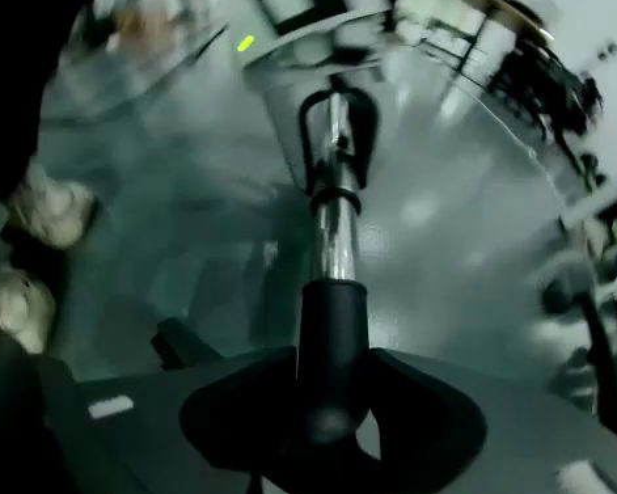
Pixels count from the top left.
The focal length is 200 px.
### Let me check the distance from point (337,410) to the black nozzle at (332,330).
1.4 in

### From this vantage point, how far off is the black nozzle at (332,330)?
3.3 in

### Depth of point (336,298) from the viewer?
3.6 in

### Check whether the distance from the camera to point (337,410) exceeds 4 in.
Nope

